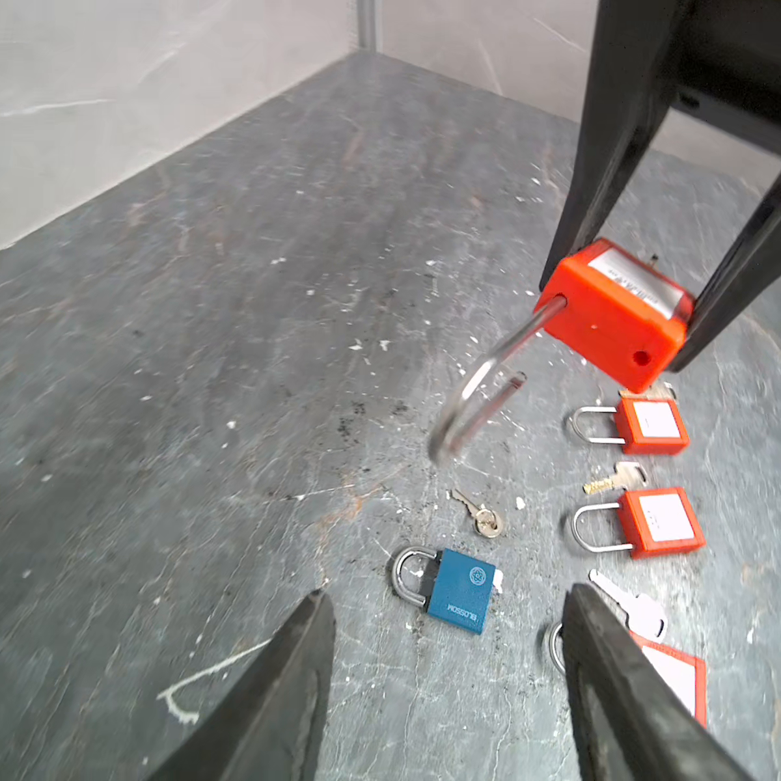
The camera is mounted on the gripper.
To make space for a caption beside the blue padlock near (x=457, y=603), away from the silver key near (x=647, y=619), should the image be padded on the left or right edge?
A: left
B: right
Answer: A
Which side of the smaller key near (x=630, y=478), right or left as the camera sees it, would you poke so that it slides farther from the blue padlock near (x=457, y=603)?
A: right
B: left
Answer: B
Coming at the silver key near (x=647, y=619) from the side opposite the gripper: is that from the right or left in the image?
A: left
B: right
Answer: B
